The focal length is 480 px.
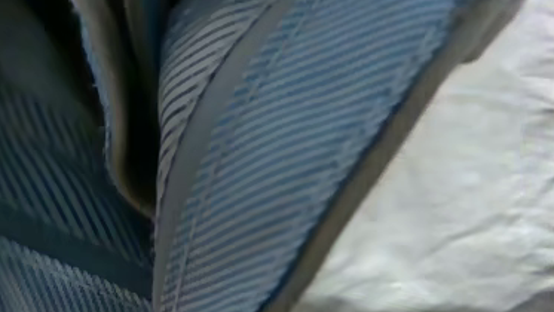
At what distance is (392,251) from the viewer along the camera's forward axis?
0.27 metres

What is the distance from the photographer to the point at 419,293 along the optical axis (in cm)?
28.0

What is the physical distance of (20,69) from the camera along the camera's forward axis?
0.22 meters

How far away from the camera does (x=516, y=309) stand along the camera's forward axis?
284 millimetres

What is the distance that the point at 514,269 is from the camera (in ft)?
0.93

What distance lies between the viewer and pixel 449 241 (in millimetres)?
279

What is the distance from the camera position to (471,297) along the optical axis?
283 mm

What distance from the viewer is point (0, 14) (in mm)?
223

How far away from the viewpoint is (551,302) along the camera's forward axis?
0.28m
